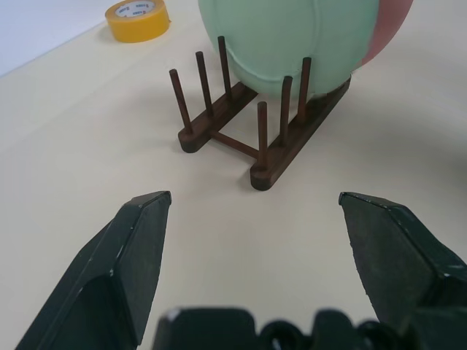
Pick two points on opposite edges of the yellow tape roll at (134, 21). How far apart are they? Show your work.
Real size ≈ 10.8 cm
Edge pixels: (106, 21), (170, 21)
Apparent size = 170 - 106 = 64 px
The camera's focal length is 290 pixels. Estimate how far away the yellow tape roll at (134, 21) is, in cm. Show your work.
Depth = focal length * real size / apparent size = 290 * 10.8 / 64 = 48.9 cm
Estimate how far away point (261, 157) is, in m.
0.26
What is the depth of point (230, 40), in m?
0.29
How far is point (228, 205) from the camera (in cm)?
27.2
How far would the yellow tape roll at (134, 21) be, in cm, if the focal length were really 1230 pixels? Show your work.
Depth = focal length * real size / apparent size = 1230 * 10.8 / 64 = 207.6 cm
